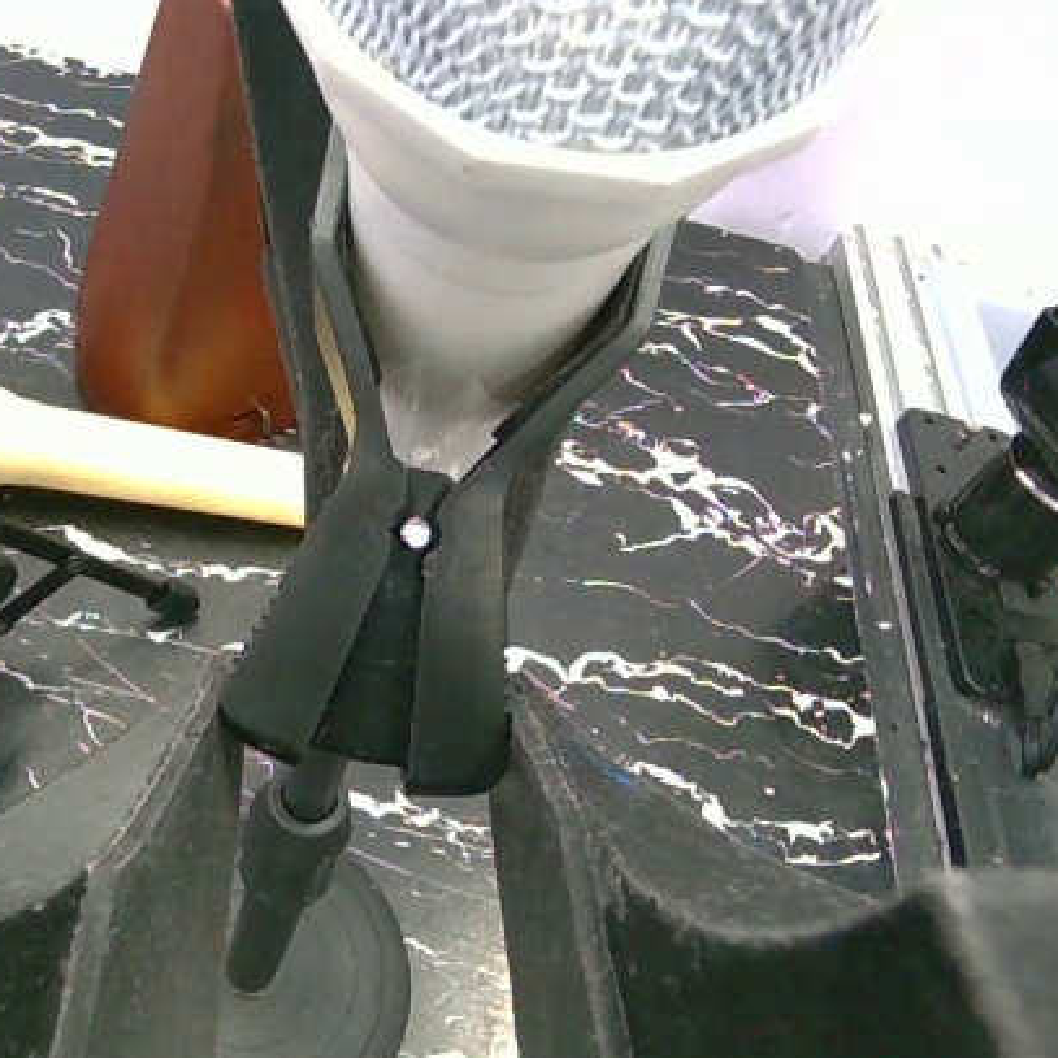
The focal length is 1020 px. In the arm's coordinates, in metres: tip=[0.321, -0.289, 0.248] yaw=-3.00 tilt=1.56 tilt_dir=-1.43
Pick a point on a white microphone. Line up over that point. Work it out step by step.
White microphone: pixel (541, 94)
Where the gripper would land: (368, 688)
Error right in the picture ≈ -0.003 m
Error up in the picture ≈ -0.006 m, ignoring height (the point only appears above the landing spot because of the viewpoint)
Picture right, in the arm's axes = (cos(yaw), sin(yaw)) = (cos(-3.00), sin(-3.00)) = (-0.990, -0.141)
Picture up, in the arm's axes = (-sin(yaw), cos(yaw)) = (0.141, -0.990)
Move = error right × picture right + error up × picture up = -0.003 × (-0.990, -0.141) + (-0.006) × (0.141, -0.990) = (0.002, 0.006) m
Goal = tip + move = (0.321, -0.289) + (0.002, 0.006) = (0.323, -0.283) m
Distance to move = √(0.002² + 0.006²) = 0.006 m
Lined up before moving (within 0.02 m)? 0.006 < 0.02, so yes
